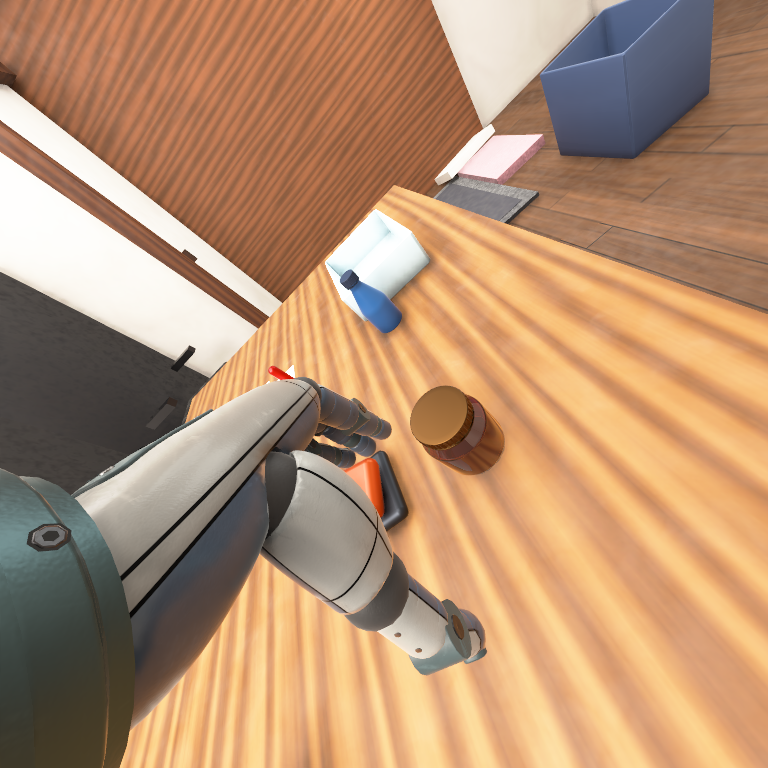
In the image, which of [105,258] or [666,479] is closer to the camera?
[666,479]

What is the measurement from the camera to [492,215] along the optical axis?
1833 millimetres

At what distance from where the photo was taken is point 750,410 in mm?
245

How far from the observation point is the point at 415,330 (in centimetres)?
57.3

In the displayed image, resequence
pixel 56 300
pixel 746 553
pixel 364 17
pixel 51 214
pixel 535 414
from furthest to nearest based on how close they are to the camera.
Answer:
pixel 364 17 > pixel 56 300 > pixel 51 214 > pixel 535 414 > pixel 746 553

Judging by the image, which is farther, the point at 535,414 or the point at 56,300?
the point at 56,300

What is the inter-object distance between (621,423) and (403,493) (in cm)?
26.1

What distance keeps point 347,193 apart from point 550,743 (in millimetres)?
2960

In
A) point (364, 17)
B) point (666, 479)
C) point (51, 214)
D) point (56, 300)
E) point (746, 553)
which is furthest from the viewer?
point (364, 17)

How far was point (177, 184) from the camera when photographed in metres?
2.165

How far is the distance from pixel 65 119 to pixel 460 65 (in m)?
2.688

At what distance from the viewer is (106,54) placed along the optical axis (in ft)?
5.714

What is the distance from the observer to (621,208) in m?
1.314

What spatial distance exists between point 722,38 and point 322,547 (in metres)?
2.697

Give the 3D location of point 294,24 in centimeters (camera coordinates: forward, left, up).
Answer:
(187.6, 55.6, 223.3)

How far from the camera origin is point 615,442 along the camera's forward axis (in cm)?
29.1

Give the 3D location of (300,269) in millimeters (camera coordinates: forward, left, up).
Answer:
(2752, 761, 1044)

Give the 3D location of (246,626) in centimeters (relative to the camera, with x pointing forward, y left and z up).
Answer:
(47.1, 21.5, -37.8)

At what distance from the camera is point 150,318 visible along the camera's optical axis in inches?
78.11

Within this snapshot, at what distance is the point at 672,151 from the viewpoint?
4.249 feet

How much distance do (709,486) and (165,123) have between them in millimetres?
3000

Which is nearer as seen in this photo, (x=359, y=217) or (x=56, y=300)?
(x=56, y=300)

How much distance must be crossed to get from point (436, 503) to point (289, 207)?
107.44 inches
